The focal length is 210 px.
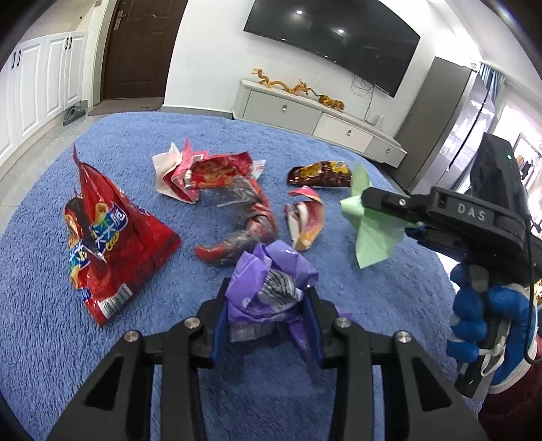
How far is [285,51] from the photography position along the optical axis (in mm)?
1199

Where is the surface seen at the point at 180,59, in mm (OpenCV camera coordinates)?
(-686, -1312, 1107)

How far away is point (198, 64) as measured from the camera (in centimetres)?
117.9

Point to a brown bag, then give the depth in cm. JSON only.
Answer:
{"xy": [322, 175], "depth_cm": 25.0}

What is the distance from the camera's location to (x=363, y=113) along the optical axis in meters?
1.724

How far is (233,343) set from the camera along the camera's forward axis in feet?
0.366

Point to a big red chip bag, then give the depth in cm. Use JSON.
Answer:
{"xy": [112, 237], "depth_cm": 8.6}

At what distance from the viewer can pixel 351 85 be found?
1.493 m

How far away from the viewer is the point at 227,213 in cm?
18.4

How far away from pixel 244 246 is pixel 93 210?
9.9 centimetres

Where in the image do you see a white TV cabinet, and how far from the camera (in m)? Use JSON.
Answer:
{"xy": [305, 112], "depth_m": 1.404}

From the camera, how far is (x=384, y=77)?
53.53 inches

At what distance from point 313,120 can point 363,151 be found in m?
0.641

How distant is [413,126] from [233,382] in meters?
2.613

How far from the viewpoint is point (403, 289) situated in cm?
18.8

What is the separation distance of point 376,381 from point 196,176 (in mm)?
216

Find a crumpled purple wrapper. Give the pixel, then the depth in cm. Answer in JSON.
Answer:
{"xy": [271, 268], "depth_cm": 9.6}

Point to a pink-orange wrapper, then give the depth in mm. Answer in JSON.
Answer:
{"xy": [305, 221], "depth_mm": 177}

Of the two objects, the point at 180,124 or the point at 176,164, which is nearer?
the point at 176,164

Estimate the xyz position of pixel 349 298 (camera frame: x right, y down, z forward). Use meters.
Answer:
(0.070, 0.060, 0.162)

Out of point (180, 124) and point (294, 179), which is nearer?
point (294, 179)

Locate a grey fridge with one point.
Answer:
(447,119)

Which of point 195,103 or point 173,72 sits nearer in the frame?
point 173,72
